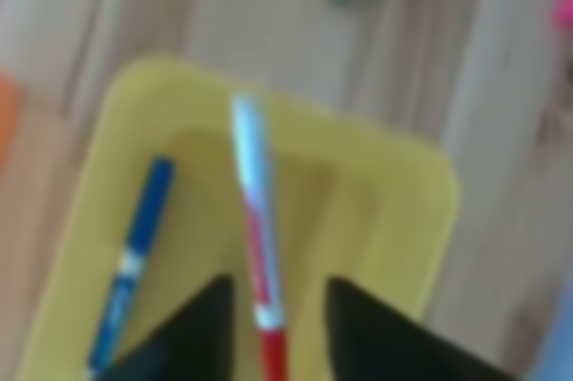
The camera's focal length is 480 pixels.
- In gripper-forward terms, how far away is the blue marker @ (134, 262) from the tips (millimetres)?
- 100 mm
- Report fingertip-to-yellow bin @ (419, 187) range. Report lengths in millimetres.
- 99 mm
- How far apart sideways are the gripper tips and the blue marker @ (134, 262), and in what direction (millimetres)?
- left by 60 mm
